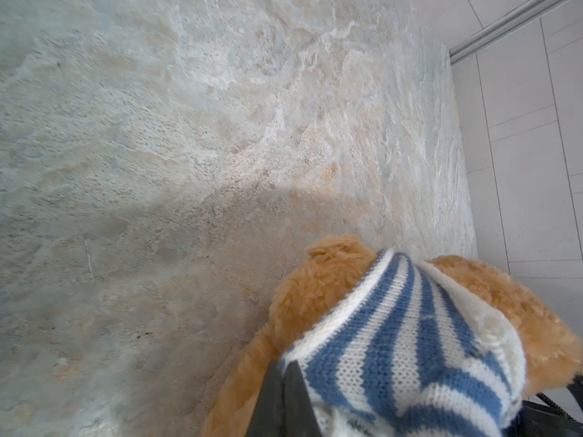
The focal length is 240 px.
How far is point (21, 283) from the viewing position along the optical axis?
0.118m

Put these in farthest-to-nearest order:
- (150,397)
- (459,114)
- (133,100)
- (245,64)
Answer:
1. (459,114)
2. (245,64)
3. (133,100)
4. (150,397)

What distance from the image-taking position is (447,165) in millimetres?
580

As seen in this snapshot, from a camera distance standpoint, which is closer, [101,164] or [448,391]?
[448,391]

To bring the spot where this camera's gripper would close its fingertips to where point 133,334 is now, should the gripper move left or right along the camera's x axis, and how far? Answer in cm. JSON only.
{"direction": "left", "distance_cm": 9.5}

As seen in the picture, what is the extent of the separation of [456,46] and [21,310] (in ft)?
3.203

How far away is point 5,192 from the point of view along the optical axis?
12.1cm

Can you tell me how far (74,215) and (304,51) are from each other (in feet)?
0.920

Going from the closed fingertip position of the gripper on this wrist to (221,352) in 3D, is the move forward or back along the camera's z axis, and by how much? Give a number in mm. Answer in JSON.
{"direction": "forward", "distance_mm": 88}

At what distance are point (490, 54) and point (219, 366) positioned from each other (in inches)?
36.37

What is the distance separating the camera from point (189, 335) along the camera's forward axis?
16.6 cm

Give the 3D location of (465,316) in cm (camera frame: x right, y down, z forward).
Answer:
(8.2, 4.4, 11.6)

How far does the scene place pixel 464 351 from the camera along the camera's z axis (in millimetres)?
102

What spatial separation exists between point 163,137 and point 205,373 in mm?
164

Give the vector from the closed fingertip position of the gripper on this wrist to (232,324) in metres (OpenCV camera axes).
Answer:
(-0.043, 0.023, 0.097)

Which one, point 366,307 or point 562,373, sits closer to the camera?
point 366,307

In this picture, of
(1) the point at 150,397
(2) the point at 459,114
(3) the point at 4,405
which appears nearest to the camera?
(3) the point at 4,405

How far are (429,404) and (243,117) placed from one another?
225 millimetres

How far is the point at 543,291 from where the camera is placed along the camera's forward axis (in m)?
0.598

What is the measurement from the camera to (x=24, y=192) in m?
0.125

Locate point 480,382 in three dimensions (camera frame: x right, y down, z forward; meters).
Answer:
(0.074, 0.060, 0.095)

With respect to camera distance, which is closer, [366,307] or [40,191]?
[366,307]

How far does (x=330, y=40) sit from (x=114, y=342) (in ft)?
1.262

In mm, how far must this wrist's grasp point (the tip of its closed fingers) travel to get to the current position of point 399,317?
59

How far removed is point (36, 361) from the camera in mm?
117

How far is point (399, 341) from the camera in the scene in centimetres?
10.2

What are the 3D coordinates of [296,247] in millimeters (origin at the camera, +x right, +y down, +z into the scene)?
(4, 29, 244)
